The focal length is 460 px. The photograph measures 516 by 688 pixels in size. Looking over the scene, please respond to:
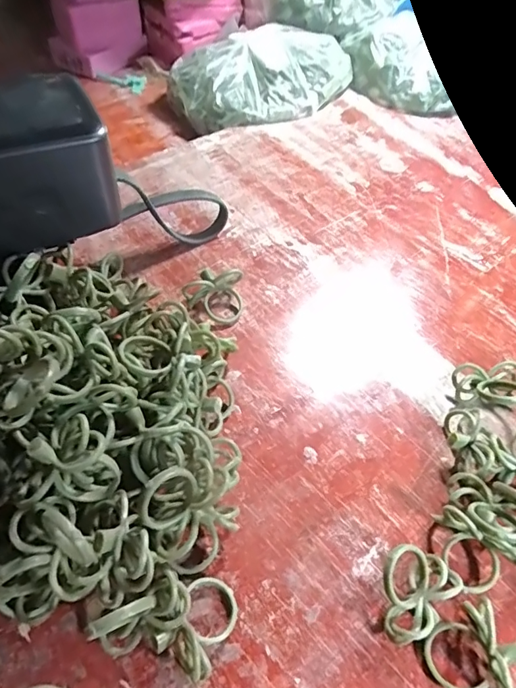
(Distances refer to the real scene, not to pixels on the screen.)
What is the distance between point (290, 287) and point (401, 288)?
6.9 cm

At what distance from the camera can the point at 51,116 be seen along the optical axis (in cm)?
18.4

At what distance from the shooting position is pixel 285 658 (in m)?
0.170

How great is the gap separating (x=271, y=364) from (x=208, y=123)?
23.6 cm

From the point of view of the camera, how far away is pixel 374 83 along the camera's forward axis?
1.320 ft

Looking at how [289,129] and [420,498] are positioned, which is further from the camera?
[289,129]

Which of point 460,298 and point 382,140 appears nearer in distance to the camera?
point 460,298

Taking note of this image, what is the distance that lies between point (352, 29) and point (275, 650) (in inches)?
18.14

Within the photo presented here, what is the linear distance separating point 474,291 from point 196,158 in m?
0.212

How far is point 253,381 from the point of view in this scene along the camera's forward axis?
237 mm

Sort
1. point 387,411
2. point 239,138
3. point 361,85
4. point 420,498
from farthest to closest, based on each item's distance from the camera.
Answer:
1. point 361,85
2. point 239,138
3. point 387,411
4. point 420,498

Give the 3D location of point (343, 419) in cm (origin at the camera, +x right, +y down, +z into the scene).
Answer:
(4.2, 3.7, 22.8)

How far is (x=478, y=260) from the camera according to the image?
30.4 cm

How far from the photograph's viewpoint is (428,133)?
0.390 m

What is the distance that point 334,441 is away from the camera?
221mm

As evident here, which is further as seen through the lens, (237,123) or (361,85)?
(361,85)

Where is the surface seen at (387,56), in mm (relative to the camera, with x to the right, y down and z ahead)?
(109, -242, 390)

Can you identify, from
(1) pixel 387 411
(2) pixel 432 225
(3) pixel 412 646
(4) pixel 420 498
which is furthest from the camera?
(2) pixel 432 225

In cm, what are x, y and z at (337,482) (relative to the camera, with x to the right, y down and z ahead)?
(3.6, 6.3, 21.0)

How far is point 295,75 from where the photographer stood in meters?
0.374

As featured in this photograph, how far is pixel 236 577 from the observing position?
0.183m

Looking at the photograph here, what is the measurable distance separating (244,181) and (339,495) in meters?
0.226

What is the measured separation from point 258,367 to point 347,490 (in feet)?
0.245
